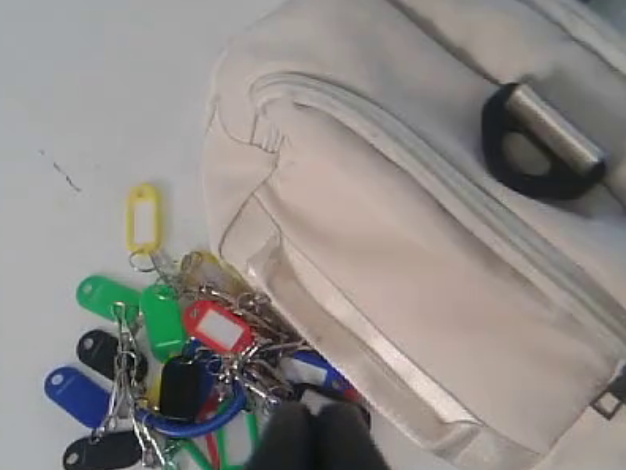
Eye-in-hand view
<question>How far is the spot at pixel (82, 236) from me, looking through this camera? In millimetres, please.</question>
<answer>~496 mm.</answer>
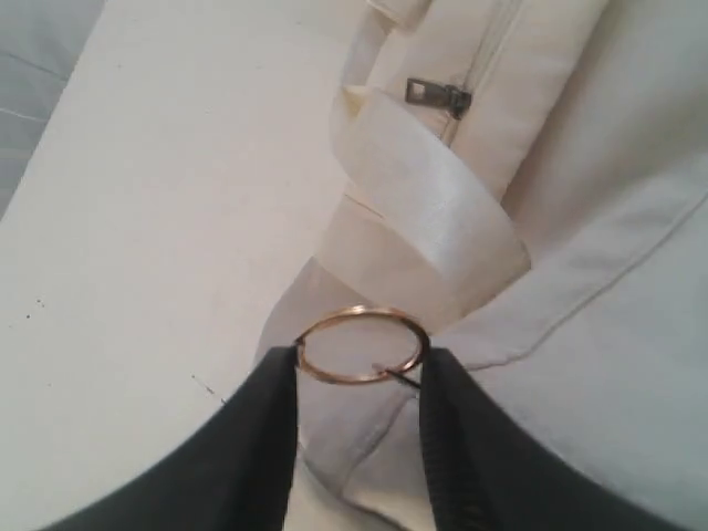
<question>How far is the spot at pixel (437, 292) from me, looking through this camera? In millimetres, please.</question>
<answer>~209 mm.</answer>
